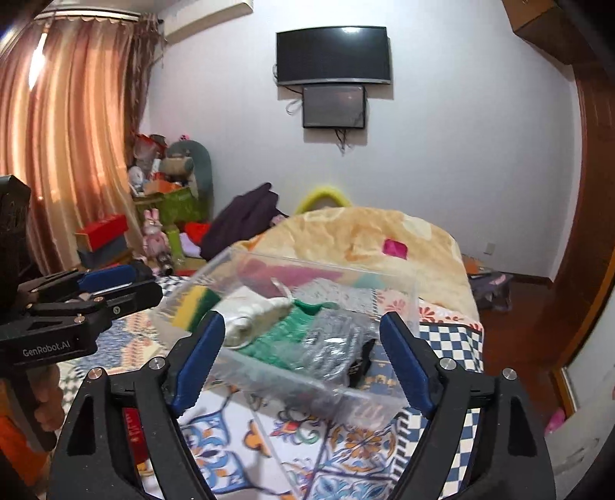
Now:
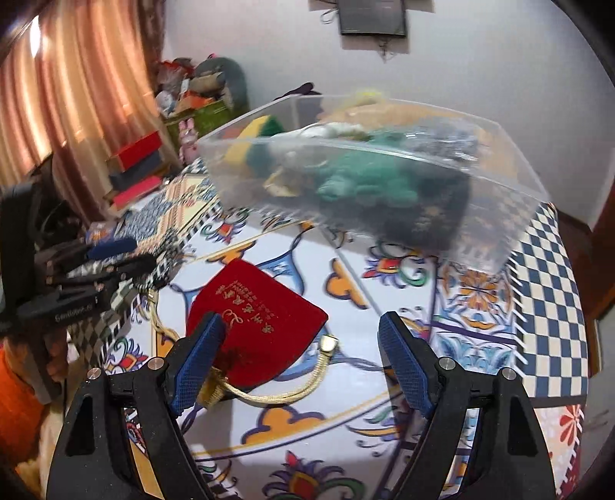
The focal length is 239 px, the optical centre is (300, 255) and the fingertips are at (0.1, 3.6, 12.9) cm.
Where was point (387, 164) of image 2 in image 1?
[281, 375]
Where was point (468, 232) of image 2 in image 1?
[356, 404]
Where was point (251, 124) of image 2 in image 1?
[191, 294]
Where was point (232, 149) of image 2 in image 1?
[177, 318]
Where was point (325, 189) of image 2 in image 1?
[244, 371]
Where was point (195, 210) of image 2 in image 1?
[151, 352]
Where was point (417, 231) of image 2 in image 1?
[312, 406]
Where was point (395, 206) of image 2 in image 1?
[291, 394]
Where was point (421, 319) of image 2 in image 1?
[308, 466]
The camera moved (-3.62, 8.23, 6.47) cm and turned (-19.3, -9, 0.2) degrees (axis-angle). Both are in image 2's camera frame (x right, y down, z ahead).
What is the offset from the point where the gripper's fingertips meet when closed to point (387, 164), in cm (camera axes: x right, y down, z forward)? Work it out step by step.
Same point in image 1: (281, 375)
Lens distortion: too large to triangulate
Depth by eye: about 11.8 cm
Right of the camera: about 4.7 cm
Down from the camera: about -4.9 cm
From the fingertips = (right, down, depth) - fingertips = (4.7, -4.9, 11.8) - (0.1, 3.6, 12.9) = (4.6, -8.5, -1.1) cm
Would closing now pinch that exact spot? no
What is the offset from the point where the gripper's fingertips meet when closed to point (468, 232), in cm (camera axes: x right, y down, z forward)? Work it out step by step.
Same point in image 1: (356, 404)
Lens distortion: too large to triangulate
Depth by eye: about 12.0 cm
Right of the camera: about 10.4 cm
Down from the camera: about -1.4 cm
From the fingertips = (right, down, depth) - fingertips = (10.4, -1.4, 12.0) - (0.1, 3.6, 12.9) = (10.3, -5.0, -0.9) cm
Would closing now pinch that exact spot? no
